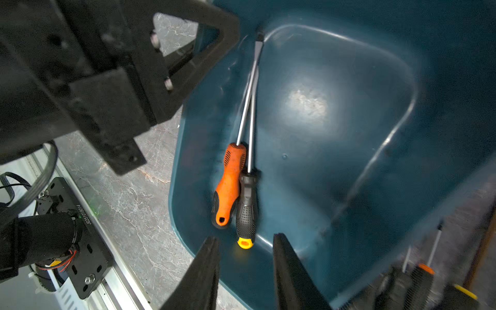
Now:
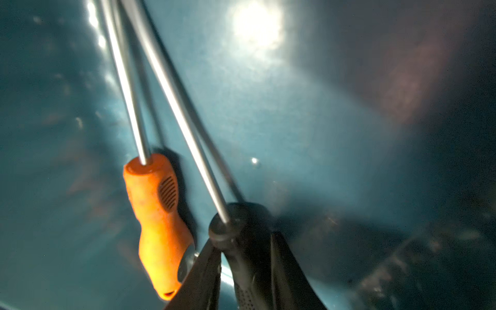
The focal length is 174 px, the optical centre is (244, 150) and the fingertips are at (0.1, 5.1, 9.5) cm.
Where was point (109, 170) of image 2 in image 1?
[215, 145]
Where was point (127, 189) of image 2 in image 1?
[228, 153]
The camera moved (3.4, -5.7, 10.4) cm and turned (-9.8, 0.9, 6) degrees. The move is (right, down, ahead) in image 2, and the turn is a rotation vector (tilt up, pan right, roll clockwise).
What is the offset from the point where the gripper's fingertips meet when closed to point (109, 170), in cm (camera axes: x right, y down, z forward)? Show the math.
Match in image 1: (215, 145)
Lens distortion: small
Without the rotation = (215, 145) rotated by (9.8, -0.9, -6) degrees = (210, 118)
Disparity in x = 210 − 109 = 101 px
Pixels from centre = 210 − 244 = -34 px
Depth = (focal length × move right − pixels from centre × move ahead) / disparity = (174 × 3.4 − (-34) × 10.4) / 101 = (591.6 − (-353.6)) / 101 = 945.2 / 101 = 9.4 cm
Right of the camera = (x − centre x) × depth / focal length = (109 − 244) × 9.4 / 174 = -7.3 cm
Down from the camera = (y − centre y) × depth / focal length = (170 − 150) × 9.4 / 174 = 1.1 cm
Offset = (right, down, depth) − fingertips = (-7.3, 1.1, 9.4) − (0.1, 5.1, 9.5) = (-7.4, -4.0, -0.1) cm
Between the fingers? no
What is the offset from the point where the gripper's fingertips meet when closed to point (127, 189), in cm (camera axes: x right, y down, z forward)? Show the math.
Match in image 1: (228, 153)
Lens distortion: small
Without the rotation = (228, 153) rotated by (9.8, -0.9, -6) degrees = (224, 125)
Disparity in x = 224 − 127 = 97 px
Pixels from centre = 224 − 244 = -20 px
Depth = (focal length × move right − pixels from centre × move ahead) / disparity = (174 × 3.4 − (-20) × 10.4) / 97 = (591.6 − (-208)) / 97 = 799.6 / 97 = 8.2 cm
Right of the camera ≈ -5.5 cm
Down from the camera ≈ 1.7 cm
Offset = (right, down, depth) − fingertips = (-5.5, 1.7, 8.2) − (0.1, 5.1, 9.5) = (-5.6, -3.4, -1.3) cm
Between the fingers? no
